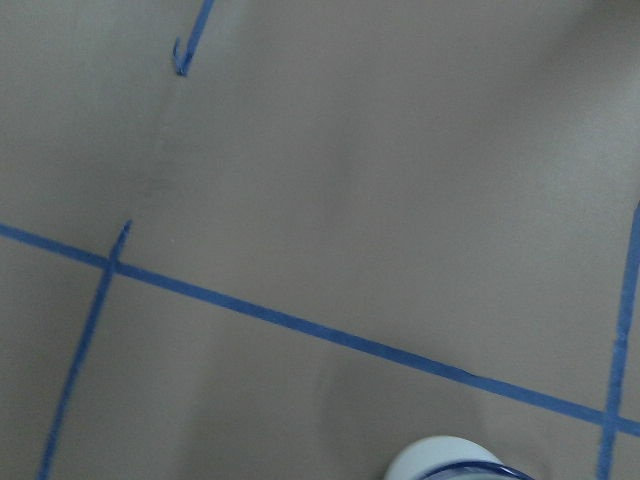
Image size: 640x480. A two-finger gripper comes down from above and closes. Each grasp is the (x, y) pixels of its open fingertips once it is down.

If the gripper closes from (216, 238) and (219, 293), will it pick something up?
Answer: No

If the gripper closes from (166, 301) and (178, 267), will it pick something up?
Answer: Yes

